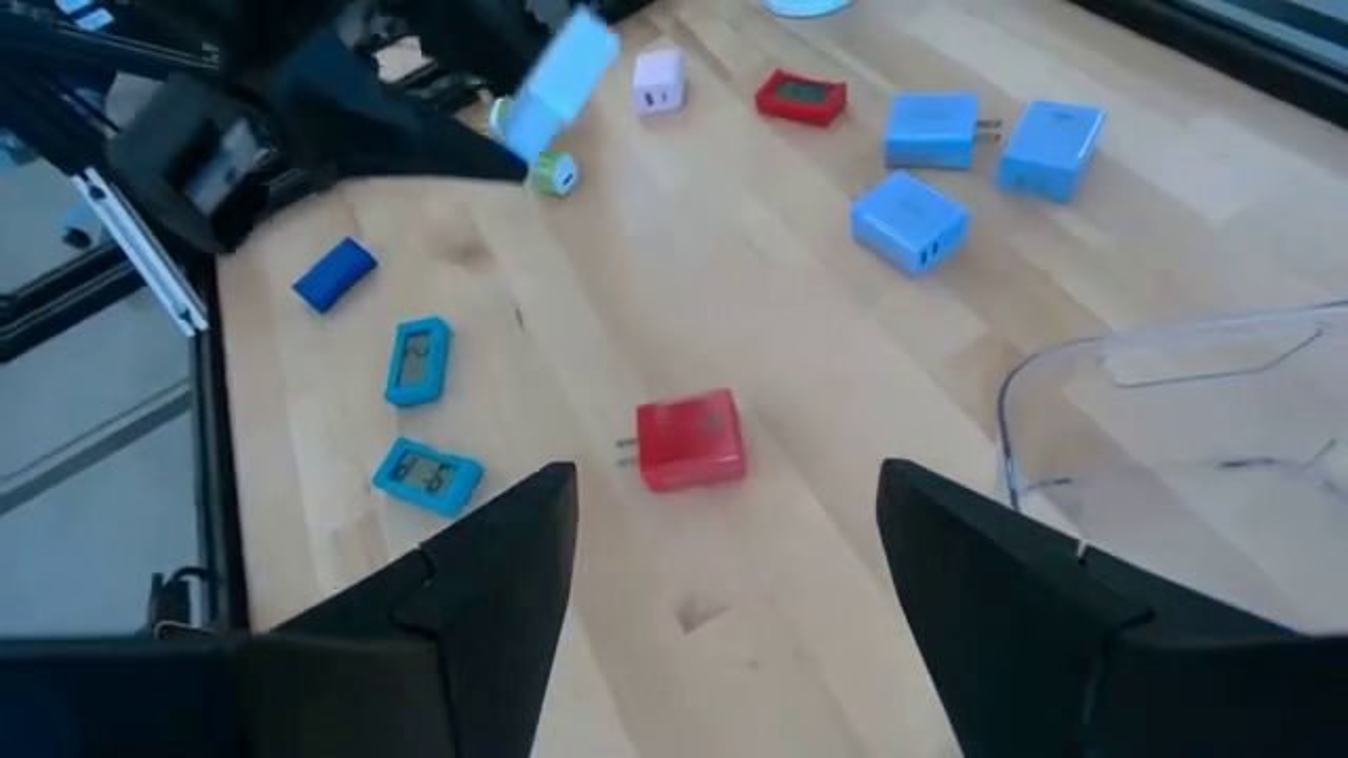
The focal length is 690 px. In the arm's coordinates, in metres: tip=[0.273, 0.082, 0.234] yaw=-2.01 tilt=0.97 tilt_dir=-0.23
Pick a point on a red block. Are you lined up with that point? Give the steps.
Red block: pixel (685, 445)
Going straight down, the gripper lands at: (854, 704)
Offset right in the picture: about -0.070 m
Offset up in the picture: about 0.128 m
Picture right, in the arm's axes = (cos(yaw), sin(yaw)) = (cos(-2.01), sin(-2.01)) = (-0.425, -0.905)
Picture up, in the arm's axes = (-sin(yaw), cos(yaw)) = (0.905, -0.425)
Move = offset right * picture right + offset up * picture up = -0.070 * (-0.425, -0.905) + 0.128 * (0.905, -0.425) = (0.146, 0.009) m
New position = tip + move = (0.273, 0.082) + (0.146, 0.009) = (0.419, 0.091) m
Distance to move = sqrt(0.146^2 + 0.009^2) = 0.146 m
Lined up (within 0.02 m)? 0.146 >= 0.02, so no
